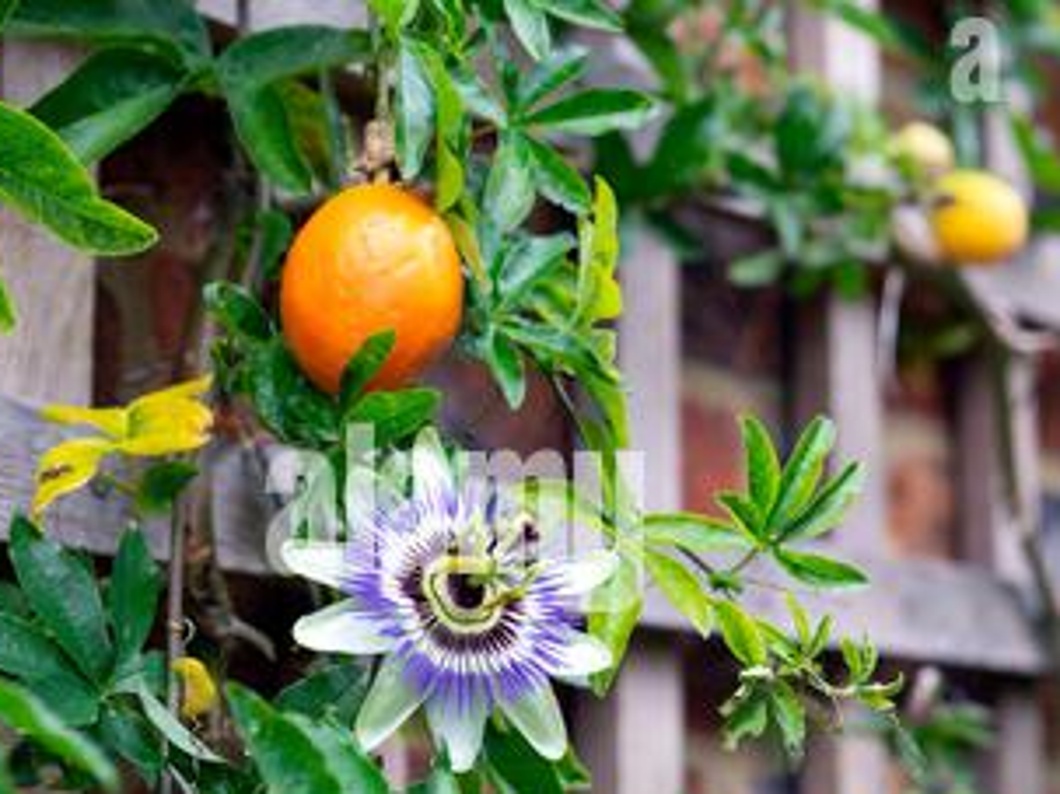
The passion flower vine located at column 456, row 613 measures 0.08 metres across.
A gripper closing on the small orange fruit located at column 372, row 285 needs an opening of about 0.05 metres.
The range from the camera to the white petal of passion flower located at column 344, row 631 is 0.78 metres.
